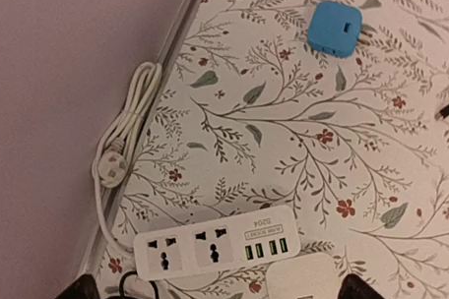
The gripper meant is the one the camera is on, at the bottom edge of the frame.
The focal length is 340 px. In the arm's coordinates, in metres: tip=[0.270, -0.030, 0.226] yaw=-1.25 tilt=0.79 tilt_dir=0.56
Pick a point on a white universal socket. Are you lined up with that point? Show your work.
White universal socket: pixel (257, 237)
Going straight down, the gripper lands at: (271, 257)
Offset right in the image ≈ -0.013 m
Offset up in the image ≈ 0.018 m
Image right, in the arm's axes = (cos(yaw), sin(yaw)) = (cos(-1.25), sin(-1.25)) = (0.315, -0.949)
Image up, in the arm's axes = (-sin(yaw), cos(yaw)) = (0.949, 0.315)
Move = offset right × image right + offset up × image up = -0.013 × (0.315, -0.949) + 0.018 × (0.949, 0.315) = (0.013, 0.018) m
Goal = tip + move = (0.270, -0.030) + (0.013, 0.018) = (0.283, -0.012) m
Distance to move = √(0.013² + 0.018²) = 0.022 m
Lined up (within 0.02 m)? 0.022 ≥ 0.02, so no
